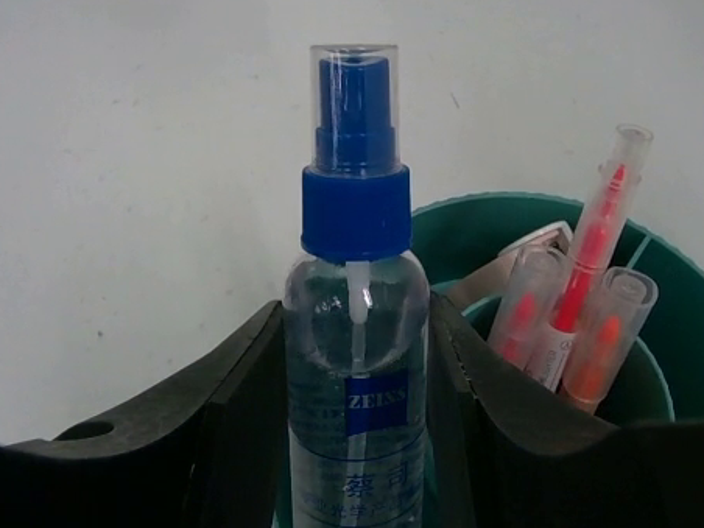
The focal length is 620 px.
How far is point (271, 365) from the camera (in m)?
0.12
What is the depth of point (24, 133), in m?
0.34
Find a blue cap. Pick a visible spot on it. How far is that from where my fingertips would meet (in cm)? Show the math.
Where the fingertips would meet: pixel (359, 313), depth ≈ 14.9 cm
Blue cap: pixel (355, 183), depth ≈ 11.6 cm
Forward = object depth - fingertip depth = 11.6 - 14.9 = -3.3 cm
Right of the fingertips ≈ 0.0 cm
Down from the fingertips ≈ -2.9 cm
Straight-line distance = √(forward² + right² + down²) = √((-3.3)² + 0.0² + (-2.9)²) = 4.4 cm
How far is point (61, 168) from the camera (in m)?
0.33
